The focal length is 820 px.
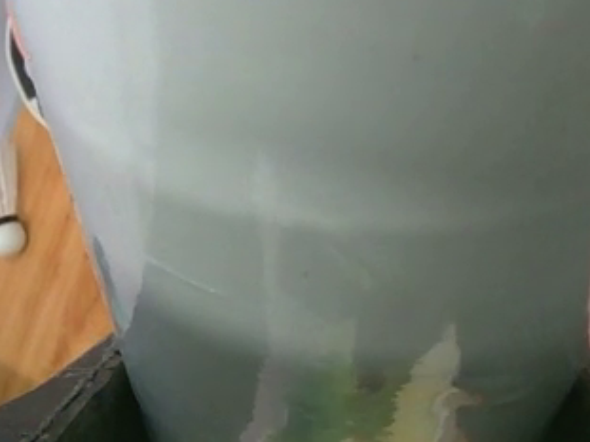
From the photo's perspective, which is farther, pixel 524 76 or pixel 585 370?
pixel 585 370

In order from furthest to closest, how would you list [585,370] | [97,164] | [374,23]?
[585,370] → [97,164] → [374,23]

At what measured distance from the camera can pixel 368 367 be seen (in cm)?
8.4

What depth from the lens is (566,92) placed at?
62 mm

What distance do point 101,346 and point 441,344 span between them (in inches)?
2.49

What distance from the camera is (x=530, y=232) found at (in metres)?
0.073

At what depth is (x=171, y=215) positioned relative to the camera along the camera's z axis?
7.8 cm

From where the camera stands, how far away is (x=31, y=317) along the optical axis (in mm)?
572

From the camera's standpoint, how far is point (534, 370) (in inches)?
3.66

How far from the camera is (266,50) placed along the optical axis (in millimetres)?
61

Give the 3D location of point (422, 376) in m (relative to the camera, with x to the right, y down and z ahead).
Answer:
(0.014, 0.017, 0.086)

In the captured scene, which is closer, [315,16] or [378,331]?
[315,16]

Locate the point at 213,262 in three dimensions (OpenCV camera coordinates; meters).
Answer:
(-0.008, 0.004, 0.080)

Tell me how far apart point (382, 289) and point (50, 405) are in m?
0.049

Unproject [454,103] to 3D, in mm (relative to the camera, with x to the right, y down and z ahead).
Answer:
(12, -9, 62)

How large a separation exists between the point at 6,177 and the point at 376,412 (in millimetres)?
540

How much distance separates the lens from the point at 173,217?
7.8 cm

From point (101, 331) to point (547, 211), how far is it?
1.591 ft

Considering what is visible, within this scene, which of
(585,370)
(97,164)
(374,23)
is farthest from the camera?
(585,370)

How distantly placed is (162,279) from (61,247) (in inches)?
19.74

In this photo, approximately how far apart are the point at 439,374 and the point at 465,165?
0.096 feet

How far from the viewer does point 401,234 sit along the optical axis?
0.234 ft

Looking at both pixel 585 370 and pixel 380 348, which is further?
pixel 585 370
